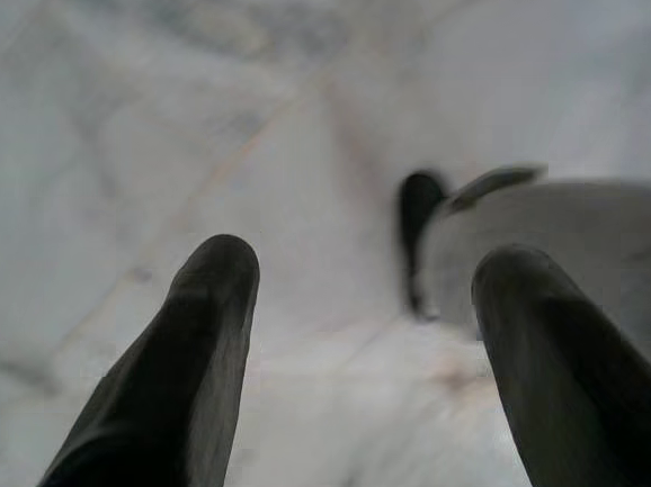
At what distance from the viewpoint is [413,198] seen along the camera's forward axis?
0.588 m

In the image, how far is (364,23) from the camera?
0.579 meters

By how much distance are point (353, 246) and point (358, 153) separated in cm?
12.2

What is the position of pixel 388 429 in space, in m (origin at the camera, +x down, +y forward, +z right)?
(0.259, 0.630, 0.088)

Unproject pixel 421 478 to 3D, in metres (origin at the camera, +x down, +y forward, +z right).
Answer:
(0.332, 0.636, 0.137)

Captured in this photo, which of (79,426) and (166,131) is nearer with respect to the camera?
(79,426)

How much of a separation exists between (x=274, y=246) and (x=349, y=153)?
15.9cm

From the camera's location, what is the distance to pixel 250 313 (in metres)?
0.102

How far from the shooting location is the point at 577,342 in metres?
0.066

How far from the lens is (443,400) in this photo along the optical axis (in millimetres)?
621

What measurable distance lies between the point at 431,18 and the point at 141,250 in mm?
493

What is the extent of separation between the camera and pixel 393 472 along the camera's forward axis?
0.638m

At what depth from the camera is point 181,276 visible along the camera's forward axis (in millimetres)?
87

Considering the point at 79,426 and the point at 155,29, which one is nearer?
the point at 79,426

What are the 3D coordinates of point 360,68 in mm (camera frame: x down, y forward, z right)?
(-224, 585, 47)

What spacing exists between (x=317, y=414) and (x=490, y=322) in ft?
1.917

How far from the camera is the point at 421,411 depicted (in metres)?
0.624

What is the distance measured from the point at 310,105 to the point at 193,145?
0.166 meters

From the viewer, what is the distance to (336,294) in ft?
2.005

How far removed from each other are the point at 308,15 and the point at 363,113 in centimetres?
14.2
